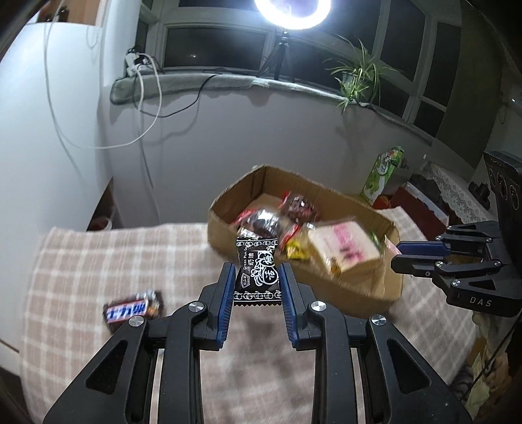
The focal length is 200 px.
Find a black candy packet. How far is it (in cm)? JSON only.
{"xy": [258, 277], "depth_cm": 11.4}
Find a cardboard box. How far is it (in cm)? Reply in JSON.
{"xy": [374, 296], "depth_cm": 17.2}
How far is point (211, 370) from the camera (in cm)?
15.3
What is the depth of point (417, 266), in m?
0.127
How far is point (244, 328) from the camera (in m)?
0.195
